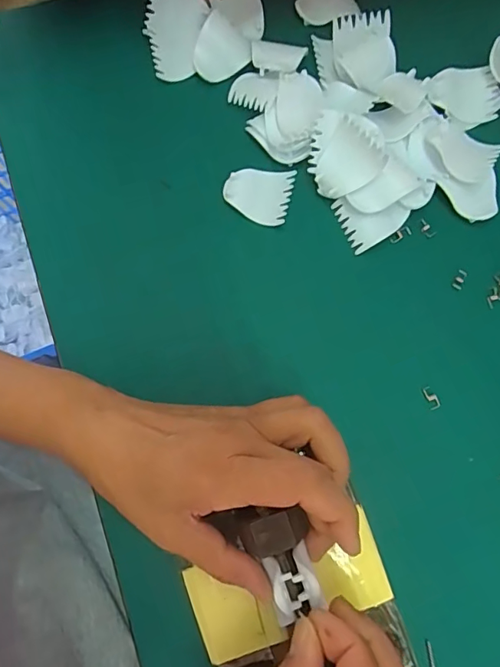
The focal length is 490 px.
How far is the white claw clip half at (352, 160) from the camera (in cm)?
31.4
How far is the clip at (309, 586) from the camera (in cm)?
24.0
